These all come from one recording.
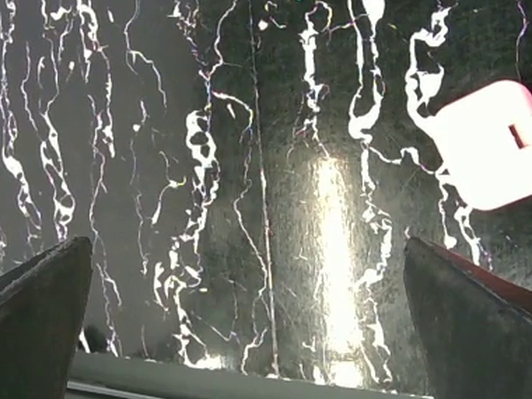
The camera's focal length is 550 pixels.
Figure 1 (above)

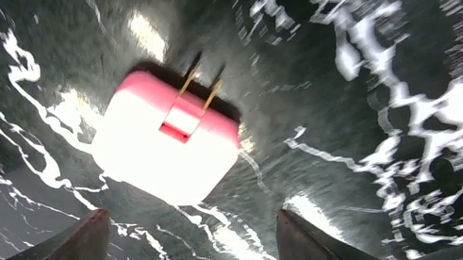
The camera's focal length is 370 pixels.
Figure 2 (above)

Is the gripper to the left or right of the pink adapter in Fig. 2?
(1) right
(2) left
(1) right
